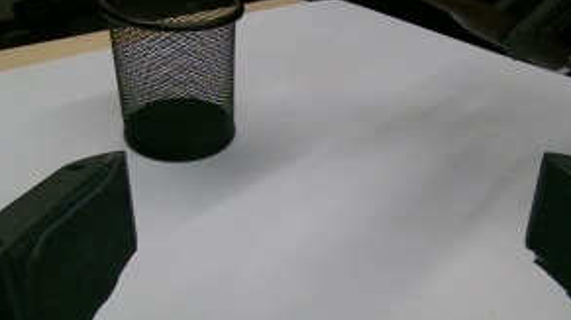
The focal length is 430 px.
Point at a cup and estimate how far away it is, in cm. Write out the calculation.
Position in the image: (173, 126)
Edge pixels: (116, 71), (232, 71)
Size in pixels = 232 - 116 = 116 px
Actual size ≈ 7.3 cm
Depth = focal length * actual size / size in pixels = 430 * 7.3 / 116 = 27.1 cm
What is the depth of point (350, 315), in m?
0.216
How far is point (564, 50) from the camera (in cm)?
28.8
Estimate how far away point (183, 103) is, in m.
0.275
